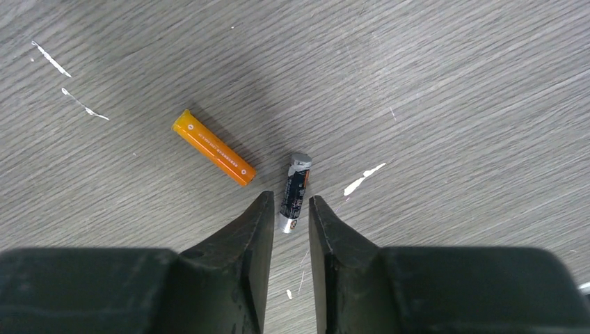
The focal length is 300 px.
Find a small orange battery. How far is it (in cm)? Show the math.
Position in the image: (187, 126)
Edge pixels: (178, 118), (249, 181)
Span in the image = √((249 − 178)² + (181 − 118)²) = 95 px
Real span ≈ 4.2 cm
Distance = focal length × real span / span in the image = 300 × 4.2 / 95 = 13.3 cm
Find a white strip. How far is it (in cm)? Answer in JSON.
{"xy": [46, 55], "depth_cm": 12.3}
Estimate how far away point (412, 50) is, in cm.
13.3
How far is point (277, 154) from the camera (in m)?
0.15
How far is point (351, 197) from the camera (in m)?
0.16
